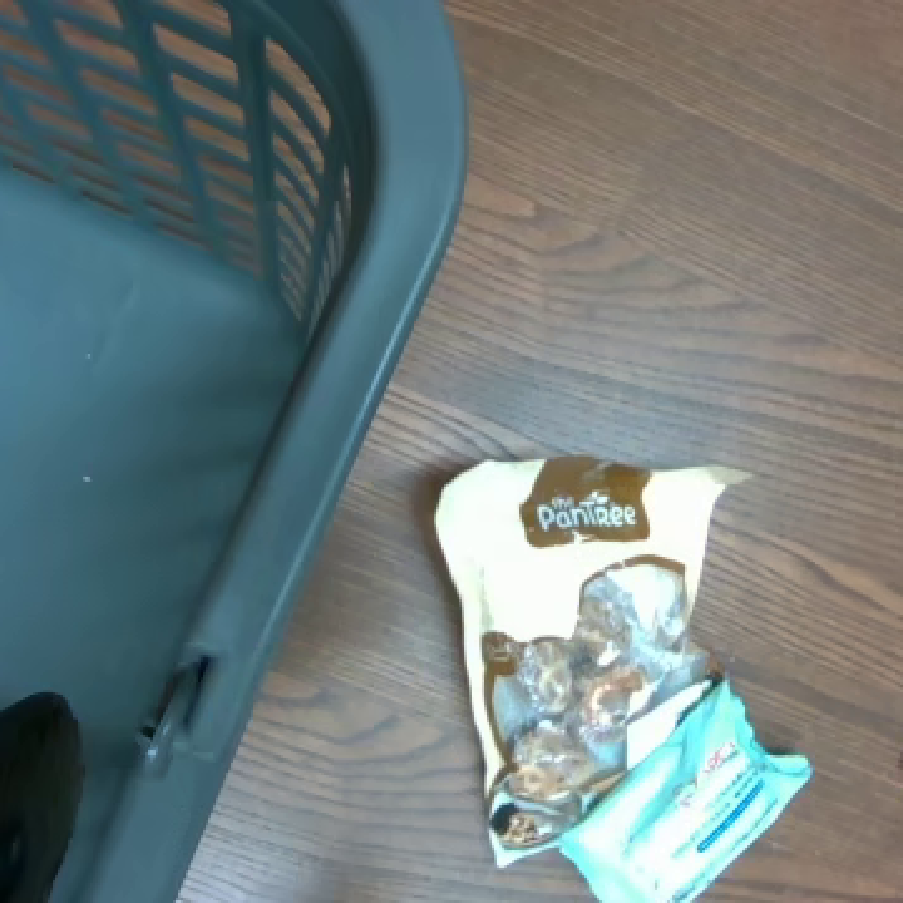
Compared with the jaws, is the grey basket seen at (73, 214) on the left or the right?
Left.
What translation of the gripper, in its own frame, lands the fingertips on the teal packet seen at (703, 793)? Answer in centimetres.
Right 10.4 cm / down 26.2 cm / forward 22.3 cm.
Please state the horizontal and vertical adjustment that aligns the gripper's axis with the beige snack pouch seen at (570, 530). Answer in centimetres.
Right 3.5 cm / down 13.8 cm.
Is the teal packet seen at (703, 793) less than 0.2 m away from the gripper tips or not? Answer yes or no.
No.
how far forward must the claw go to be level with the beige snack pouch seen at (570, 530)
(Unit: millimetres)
273 mm.
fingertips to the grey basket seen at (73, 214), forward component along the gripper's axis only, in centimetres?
32.9 cm.
